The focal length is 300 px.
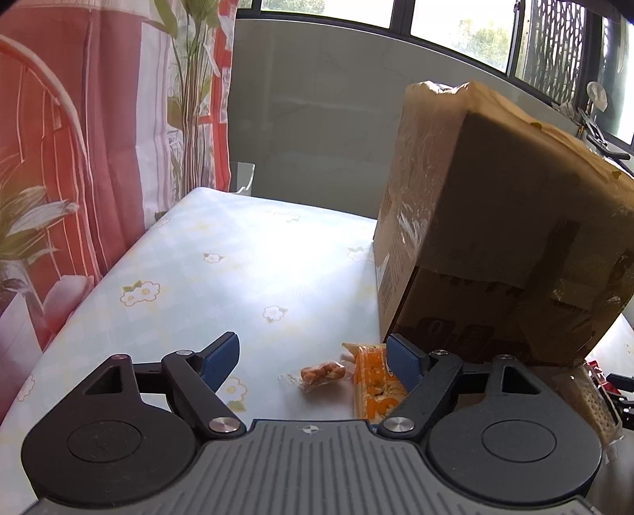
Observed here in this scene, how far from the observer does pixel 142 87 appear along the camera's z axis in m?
0.303

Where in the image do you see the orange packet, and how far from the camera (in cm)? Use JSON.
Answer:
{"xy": [375, 386], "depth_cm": 19.6}

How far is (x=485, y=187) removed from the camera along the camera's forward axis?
0.518 feet

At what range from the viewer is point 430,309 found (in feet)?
0.726

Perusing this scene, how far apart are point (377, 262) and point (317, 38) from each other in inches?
47.90

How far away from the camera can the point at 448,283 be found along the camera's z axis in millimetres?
204

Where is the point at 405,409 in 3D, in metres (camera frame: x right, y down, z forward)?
(0.024, 0.036, 0.066)

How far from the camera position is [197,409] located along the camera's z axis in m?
0.065

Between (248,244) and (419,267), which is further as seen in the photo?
(248,244)

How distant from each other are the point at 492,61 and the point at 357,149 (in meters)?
1.033

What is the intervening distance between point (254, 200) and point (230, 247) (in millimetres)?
152

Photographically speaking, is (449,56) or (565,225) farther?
(449,56)

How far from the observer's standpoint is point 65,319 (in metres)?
0.245

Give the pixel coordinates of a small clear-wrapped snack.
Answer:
(321, 372)

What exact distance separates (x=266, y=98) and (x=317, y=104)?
0.240m

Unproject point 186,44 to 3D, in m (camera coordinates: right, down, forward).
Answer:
(-0.214, -0.384, 0.365)

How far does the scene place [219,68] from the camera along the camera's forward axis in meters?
0.523

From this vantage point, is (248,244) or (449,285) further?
(248,244)

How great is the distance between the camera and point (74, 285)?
263 millimetres
